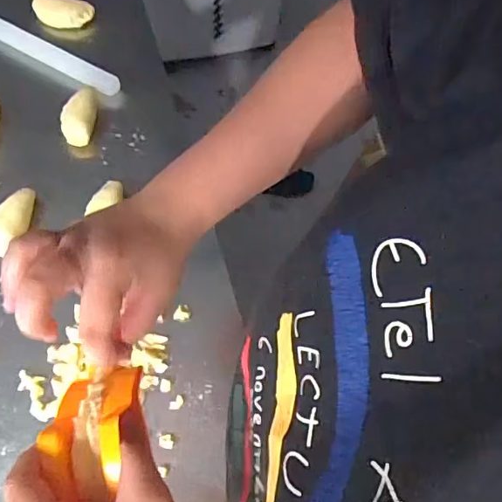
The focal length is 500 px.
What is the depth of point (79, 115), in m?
0.62
